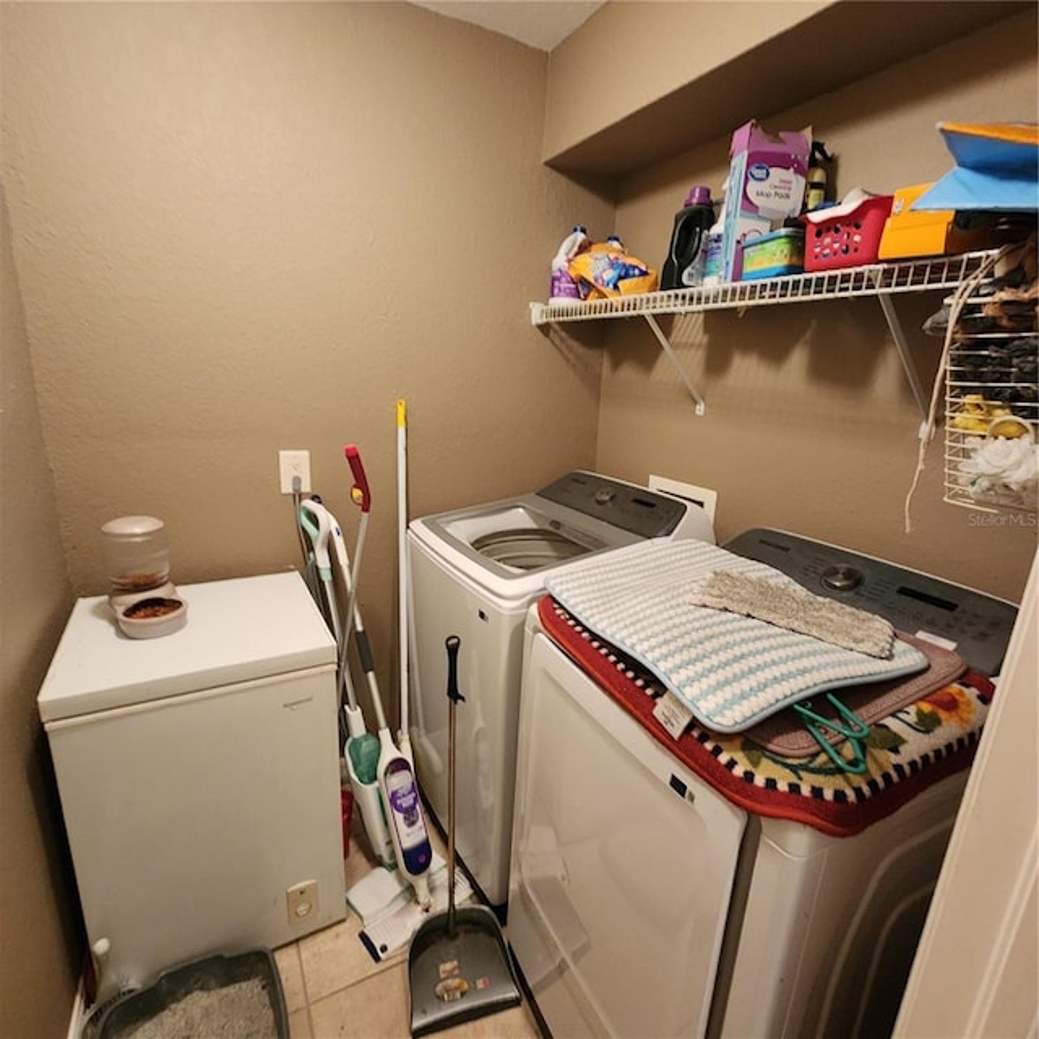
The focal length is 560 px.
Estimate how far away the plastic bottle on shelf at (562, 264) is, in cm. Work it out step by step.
Edges: (574, 227), (563, 302)
Real span ~ 23.8 cm
Apparent span = sqrt((574 - 563)**2 + (302 - 227)**2) = 76 px
Depth = focal length * real span / apparent span = 560 * 23.8 / 76 = 175.4 cm
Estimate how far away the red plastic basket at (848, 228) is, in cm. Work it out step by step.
Edges: (803, 217), (888, 217)
Real span ~ 15.0 cm
Apparent span = 888 - 803 = 85 px
Depth = focal length * real span / apparent span = 560 * 15.0 / 85 = 98.8 cm
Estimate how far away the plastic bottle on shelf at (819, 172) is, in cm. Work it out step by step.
Edges: (821, 141), (812, 211)
Real span ~ 15.3 cm
Apparent span = sqrt((821 - 812)**2 + (211 - 141)**2) = 71 px
Depth = focal length * real span / apparent span = 560 * 15.3 / 71 = 120.7 cm
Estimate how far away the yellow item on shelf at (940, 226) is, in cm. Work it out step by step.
Edges: (877, 254), (988, 241)
Real span ~ 17.4 cm
Apparent span = sqrt((988 - 877)**2 + (254 - 241)**2) = 112 px
Depth = focal length * real span / apparent span = 560 * 17.4 / 112 = 87.0 cm
